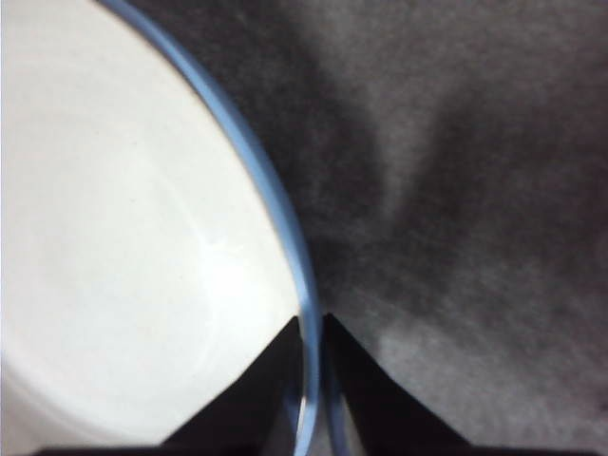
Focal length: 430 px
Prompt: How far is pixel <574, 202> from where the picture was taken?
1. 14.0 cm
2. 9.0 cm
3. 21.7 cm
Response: 2.

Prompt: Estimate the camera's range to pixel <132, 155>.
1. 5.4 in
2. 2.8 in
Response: 1.

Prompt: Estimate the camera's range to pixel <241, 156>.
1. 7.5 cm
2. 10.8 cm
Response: 2.

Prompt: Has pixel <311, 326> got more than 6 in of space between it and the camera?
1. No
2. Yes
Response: 1.

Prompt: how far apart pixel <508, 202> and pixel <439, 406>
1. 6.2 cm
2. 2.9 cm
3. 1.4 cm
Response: 1.

